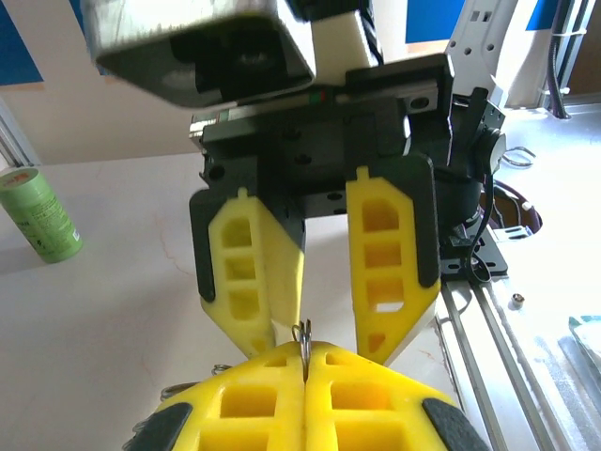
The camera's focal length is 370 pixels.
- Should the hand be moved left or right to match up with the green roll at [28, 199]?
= left
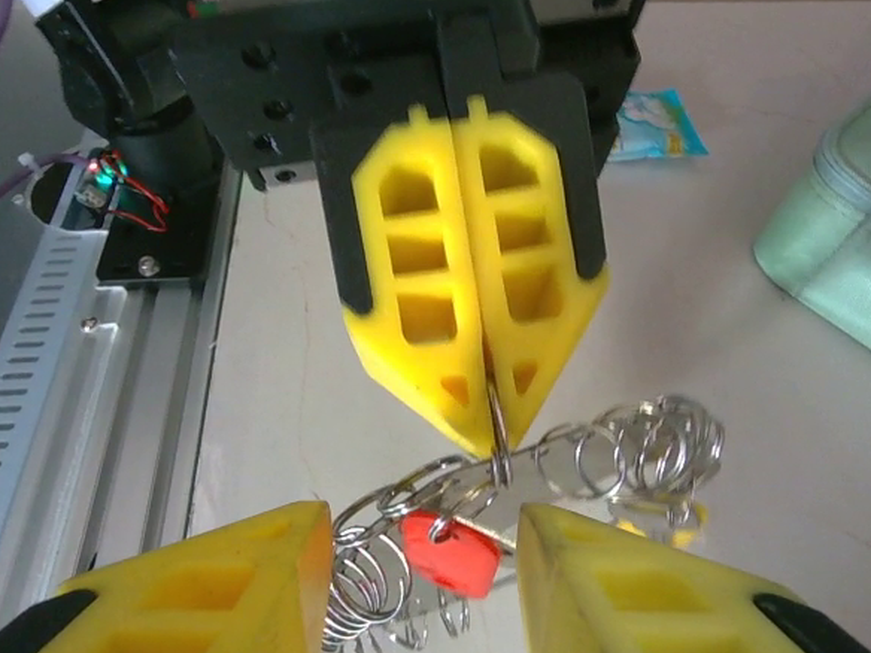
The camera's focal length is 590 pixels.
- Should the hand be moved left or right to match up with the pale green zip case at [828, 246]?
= right
